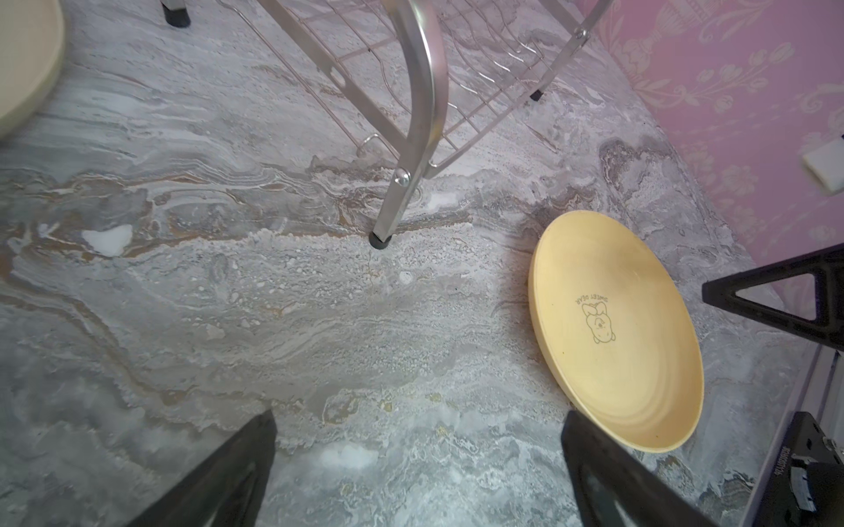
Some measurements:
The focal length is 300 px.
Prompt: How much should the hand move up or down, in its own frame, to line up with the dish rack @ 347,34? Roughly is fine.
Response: 6in up

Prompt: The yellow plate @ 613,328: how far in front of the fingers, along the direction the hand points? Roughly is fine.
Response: Approx. 7in

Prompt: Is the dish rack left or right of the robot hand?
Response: Left

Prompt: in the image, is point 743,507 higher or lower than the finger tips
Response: Lower

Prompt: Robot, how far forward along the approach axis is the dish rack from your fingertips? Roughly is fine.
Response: Approx. 12in

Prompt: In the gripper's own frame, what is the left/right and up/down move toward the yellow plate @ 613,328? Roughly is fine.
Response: 8in to the right, 4in down

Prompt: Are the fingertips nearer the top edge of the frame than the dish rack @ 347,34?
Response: No

